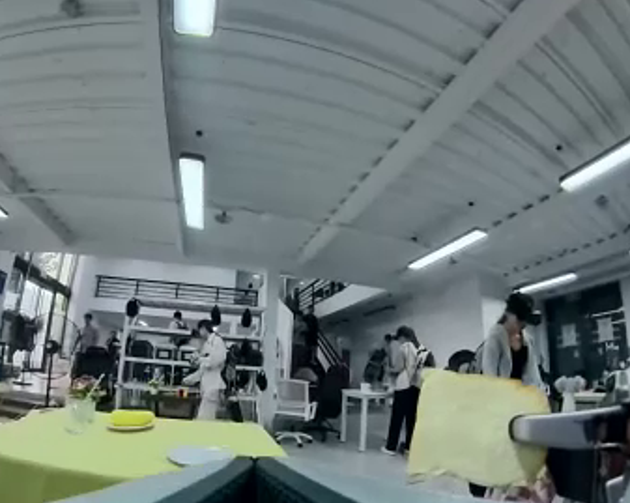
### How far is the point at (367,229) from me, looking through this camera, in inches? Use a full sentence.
The depth of the point at (367,229) is 156.8 inches.

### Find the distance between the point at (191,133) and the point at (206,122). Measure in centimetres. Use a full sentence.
distance from the point at (191,133) to the point at (206,122) is roughly 20.2 centimetres

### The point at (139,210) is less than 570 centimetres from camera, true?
Yep.

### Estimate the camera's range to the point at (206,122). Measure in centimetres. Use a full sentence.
From the lens, the point at (206,122) is about 225.1 centimetres away.

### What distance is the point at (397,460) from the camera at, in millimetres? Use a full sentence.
In camera coordinates, the point at (397,460) has a depth of 2697 millimetres.

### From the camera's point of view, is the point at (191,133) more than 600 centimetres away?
Nope.

